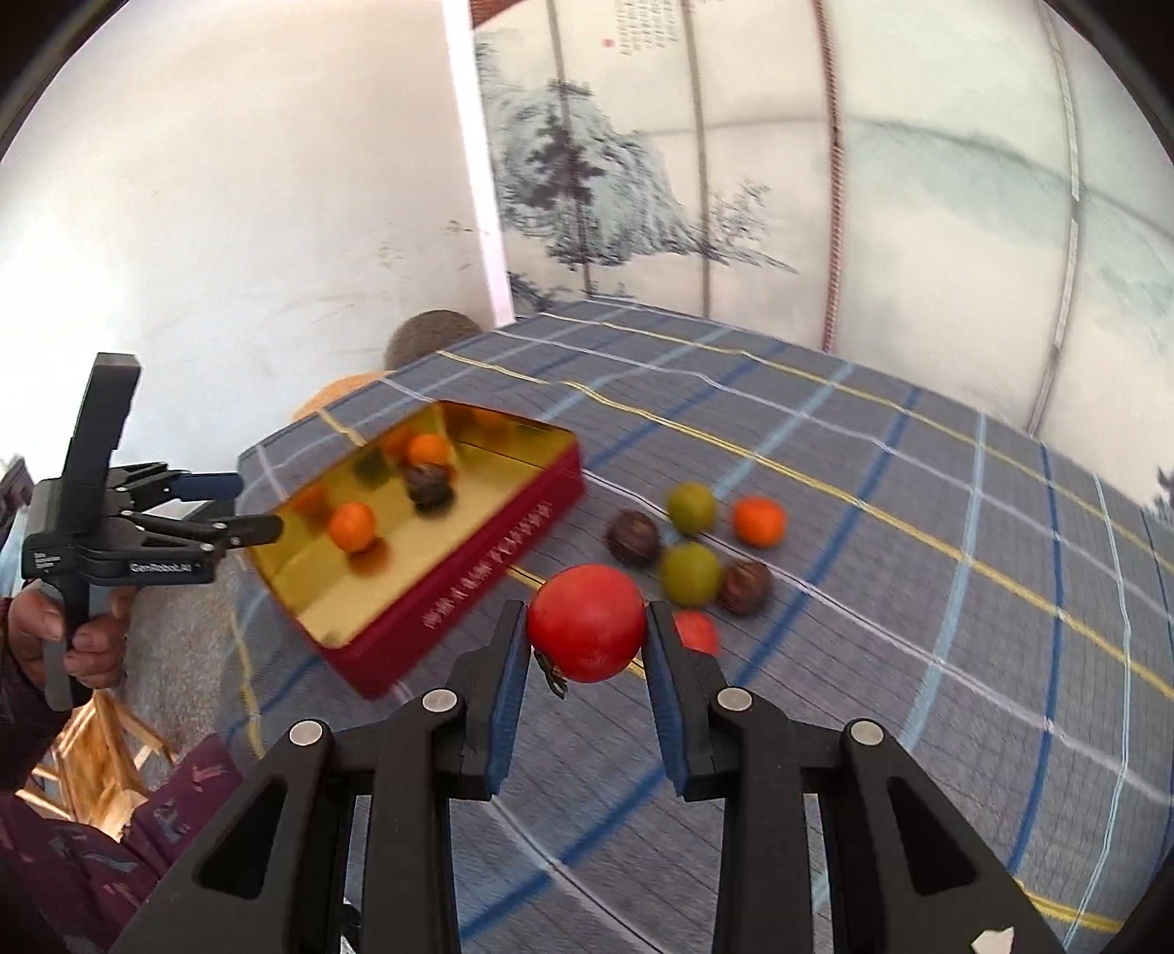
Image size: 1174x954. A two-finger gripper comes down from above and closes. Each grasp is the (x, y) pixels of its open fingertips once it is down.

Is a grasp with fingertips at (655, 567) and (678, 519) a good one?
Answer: No

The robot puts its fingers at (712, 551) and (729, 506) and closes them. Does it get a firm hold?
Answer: No

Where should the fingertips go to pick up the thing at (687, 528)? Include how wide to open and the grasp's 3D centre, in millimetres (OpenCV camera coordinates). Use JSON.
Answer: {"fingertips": [[657, 509], [725, 514]], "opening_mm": 50, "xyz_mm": [77, 9, 320]}

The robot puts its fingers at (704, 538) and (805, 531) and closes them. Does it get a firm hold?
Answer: No

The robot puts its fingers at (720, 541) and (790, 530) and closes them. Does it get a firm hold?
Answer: Yes

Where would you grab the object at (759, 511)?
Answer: [[729, 503], [783, 566]]

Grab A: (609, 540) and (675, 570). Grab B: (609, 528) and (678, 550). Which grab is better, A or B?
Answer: B

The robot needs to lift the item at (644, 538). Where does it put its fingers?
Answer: [[591, 549], [677, 547]]

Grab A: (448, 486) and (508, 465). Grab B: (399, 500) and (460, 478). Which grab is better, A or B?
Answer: B

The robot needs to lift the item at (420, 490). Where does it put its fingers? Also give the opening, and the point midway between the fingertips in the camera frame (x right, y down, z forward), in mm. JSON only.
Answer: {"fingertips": [[398, 497], [462, 484]], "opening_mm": 59, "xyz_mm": [-132, -7, 372]}

